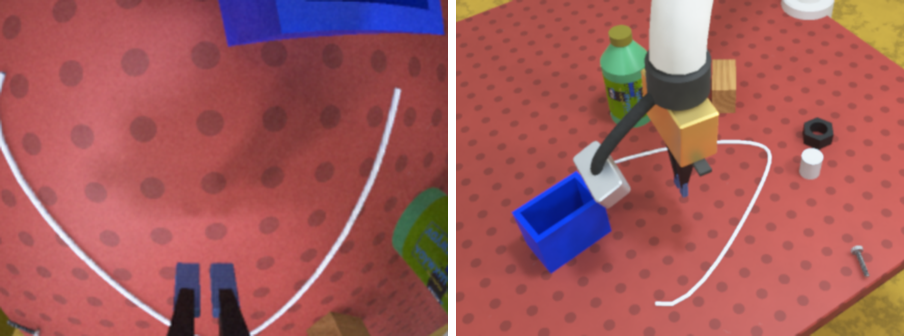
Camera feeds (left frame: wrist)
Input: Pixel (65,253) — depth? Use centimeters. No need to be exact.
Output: About 15 centimeters
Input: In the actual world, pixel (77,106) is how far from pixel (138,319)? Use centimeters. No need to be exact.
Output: About 17 centimeters
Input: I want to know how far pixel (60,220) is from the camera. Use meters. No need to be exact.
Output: About 0.14 meters
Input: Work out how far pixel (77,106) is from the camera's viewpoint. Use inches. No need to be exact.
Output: About 4 inches
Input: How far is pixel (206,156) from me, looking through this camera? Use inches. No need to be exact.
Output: About 5 inches
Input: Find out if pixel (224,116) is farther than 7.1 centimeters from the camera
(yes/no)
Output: Yes
